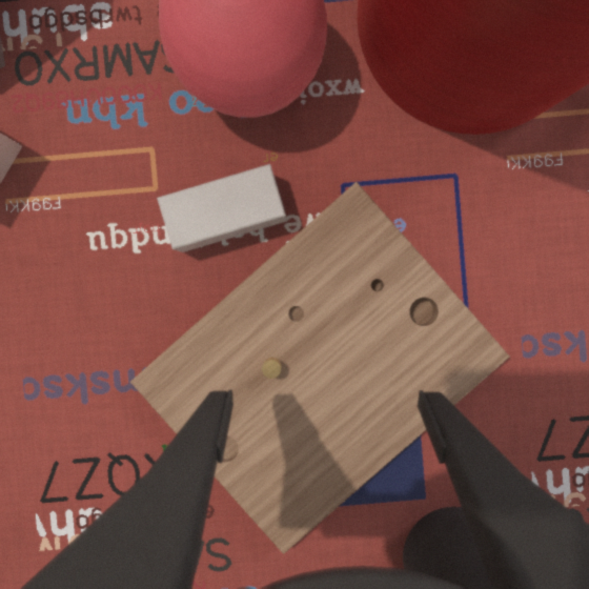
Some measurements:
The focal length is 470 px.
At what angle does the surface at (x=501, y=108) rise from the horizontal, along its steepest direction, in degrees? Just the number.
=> 89
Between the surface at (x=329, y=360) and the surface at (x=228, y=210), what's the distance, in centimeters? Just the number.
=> 7
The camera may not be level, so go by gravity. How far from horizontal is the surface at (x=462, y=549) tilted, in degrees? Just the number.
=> 88
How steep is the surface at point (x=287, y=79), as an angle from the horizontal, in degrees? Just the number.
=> 69
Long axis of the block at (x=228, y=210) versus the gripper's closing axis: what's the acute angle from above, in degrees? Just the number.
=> 17
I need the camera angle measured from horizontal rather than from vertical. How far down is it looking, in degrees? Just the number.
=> 89
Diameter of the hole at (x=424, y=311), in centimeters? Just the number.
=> 1
